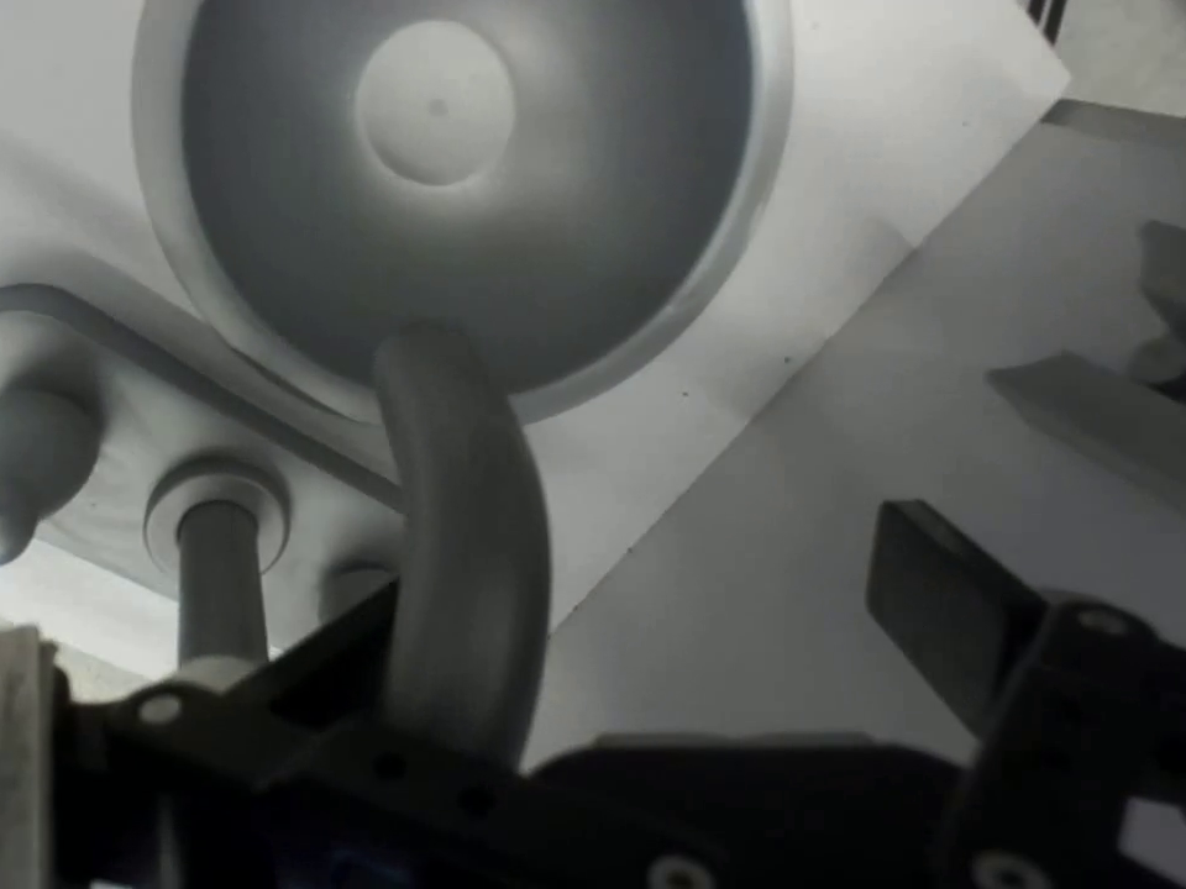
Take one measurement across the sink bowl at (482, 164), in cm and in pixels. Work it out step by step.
Physical span ≈ 15.9 cm
Edges: (148, 210), (757, 210)
Span in the image = 757 − 148 = 609 px
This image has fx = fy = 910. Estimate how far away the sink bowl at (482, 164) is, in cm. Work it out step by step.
Distance = focal length × physical span / span in the image = 910 × 15.9 / 609 = 23.8 cm
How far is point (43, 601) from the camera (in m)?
0.278
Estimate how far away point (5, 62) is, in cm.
21.2
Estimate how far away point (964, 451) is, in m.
0.214
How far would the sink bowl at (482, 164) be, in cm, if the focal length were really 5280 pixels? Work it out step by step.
Distance = focal length × physical span / span in the image = 5280 × 15.9 / 609 = 137.9 cm
